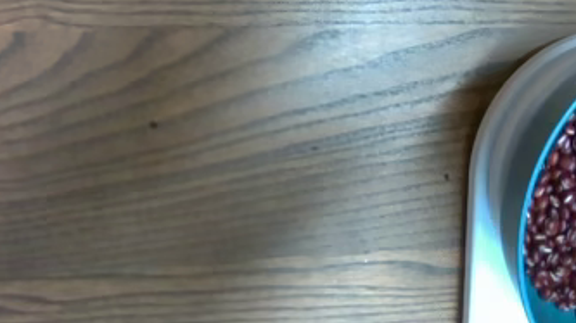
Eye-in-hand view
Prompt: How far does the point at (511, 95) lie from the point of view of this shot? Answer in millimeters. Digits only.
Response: 263

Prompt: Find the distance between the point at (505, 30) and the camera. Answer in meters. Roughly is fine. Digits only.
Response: 0.28

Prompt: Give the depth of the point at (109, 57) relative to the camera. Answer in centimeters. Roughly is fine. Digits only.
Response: 29

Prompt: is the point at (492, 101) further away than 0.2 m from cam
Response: yes

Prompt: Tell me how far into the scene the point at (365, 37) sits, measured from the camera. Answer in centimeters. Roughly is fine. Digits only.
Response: 29

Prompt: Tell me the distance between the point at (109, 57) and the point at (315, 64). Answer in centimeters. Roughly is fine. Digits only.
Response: 10

